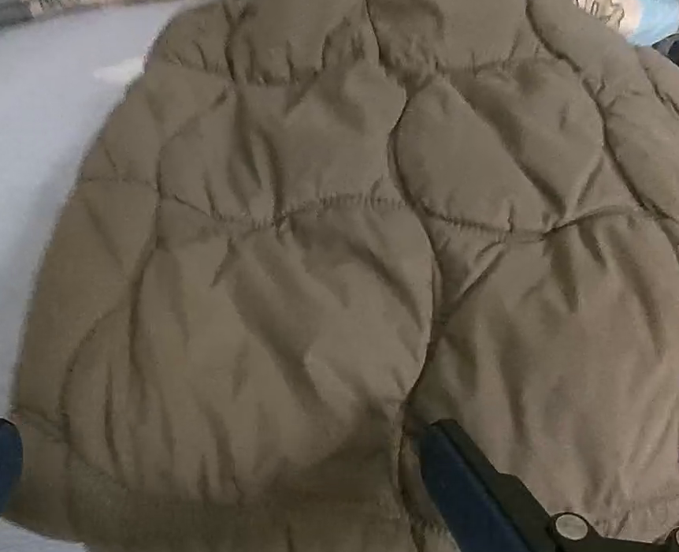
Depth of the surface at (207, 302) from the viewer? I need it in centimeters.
14.4 centimeters.
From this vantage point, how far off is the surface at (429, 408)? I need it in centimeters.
13.0 centimeters.
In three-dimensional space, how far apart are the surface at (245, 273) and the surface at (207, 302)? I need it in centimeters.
1.5 centimeters.
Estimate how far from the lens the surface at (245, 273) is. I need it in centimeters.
15.1 centimeters.
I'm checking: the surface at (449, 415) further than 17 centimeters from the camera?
No.
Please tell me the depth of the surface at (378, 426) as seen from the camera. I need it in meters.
0.128 meters.
